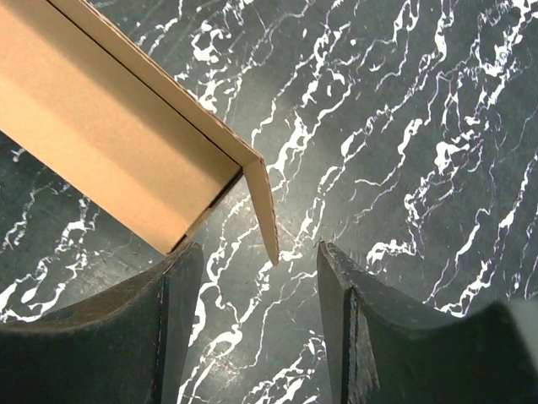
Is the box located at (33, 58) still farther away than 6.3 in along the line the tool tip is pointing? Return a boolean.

False

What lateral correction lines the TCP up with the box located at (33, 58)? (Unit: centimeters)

Left: 10.4 cm

